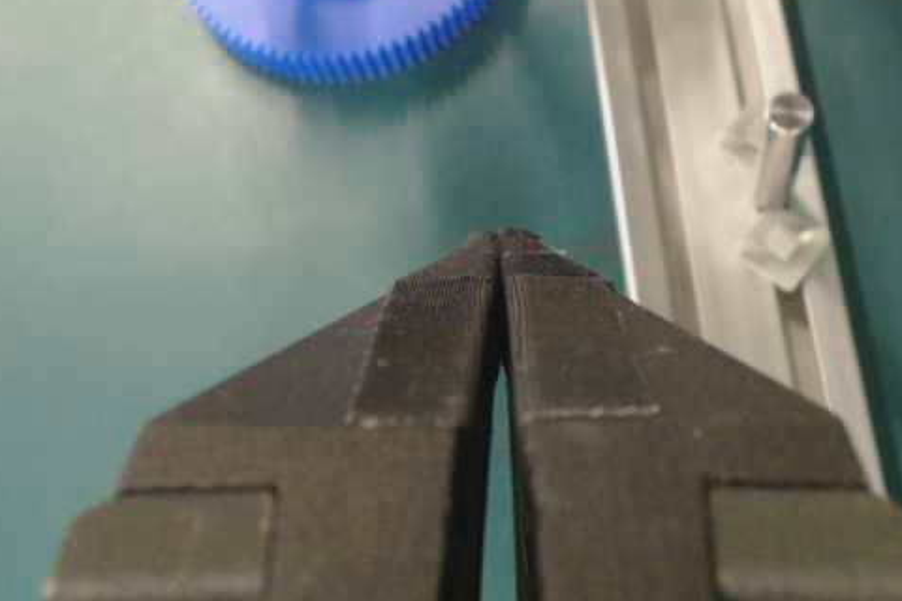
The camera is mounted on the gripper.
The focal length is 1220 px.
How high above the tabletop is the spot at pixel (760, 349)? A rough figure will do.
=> Relative to the tabletop, the height of the spot at pixel (760, 349) is 2 centimeters.
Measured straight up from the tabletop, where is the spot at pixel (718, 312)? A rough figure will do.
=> The spot at pixel (718, 312) is 2 centimeters above the tabletop.
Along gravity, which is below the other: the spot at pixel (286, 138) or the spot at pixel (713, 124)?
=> Of the spot at pixel (286, 138) and the spot at pixel (713, 124), the spot at pixel (286, 138) is lower.
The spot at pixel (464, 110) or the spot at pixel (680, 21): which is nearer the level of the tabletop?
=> Of the spot at pixel (464, 110) and the spot at pixel (680, 21), the spot at pixel (464, 110) is lower.
